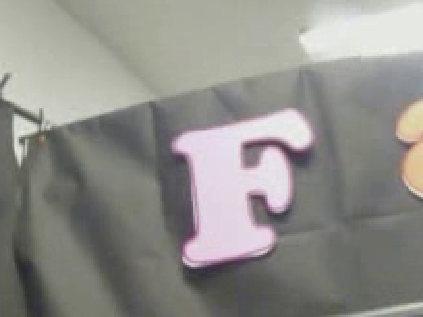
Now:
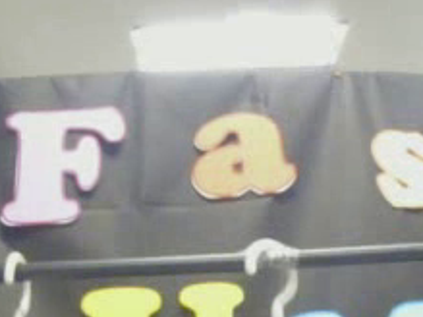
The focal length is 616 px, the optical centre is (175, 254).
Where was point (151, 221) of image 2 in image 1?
[363, 237]
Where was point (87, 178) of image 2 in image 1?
[278, 197]
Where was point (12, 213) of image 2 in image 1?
[196, 251]
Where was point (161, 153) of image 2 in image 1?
[360, 155]
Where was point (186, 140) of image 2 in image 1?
[387, 134]
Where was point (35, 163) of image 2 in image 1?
[214, 189]
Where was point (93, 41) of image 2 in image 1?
[260, 38]
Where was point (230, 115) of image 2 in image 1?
out of view
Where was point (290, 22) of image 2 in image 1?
out of view
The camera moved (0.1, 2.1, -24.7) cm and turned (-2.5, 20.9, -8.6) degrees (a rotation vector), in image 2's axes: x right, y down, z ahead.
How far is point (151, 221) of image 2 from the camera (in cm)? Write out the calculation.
In image 1: (363, 237)
Lens distortion: too large to triangulate
Depth by eye ≈ 135.8 cm
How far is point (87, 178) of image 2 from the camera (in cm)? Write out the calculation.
In image 1: (278, 197)
Lens distortion: too large to triangulate
Depth by eye ≈ 136.9 cm
